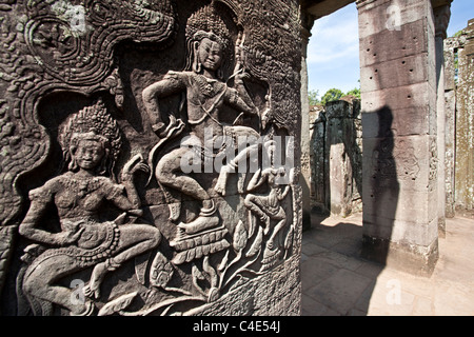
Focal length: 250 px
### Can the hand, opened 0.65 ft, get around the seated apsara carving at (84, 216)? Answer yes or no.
No

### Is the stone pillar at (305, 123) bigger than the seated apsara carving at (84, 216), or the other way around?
stone pillar

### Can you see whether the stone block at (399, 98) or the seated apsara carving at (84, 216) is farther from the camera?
stone block

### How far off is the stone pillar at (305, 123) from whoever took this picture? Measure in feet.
7.3

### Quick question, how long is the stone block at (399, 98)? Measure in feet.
1.4

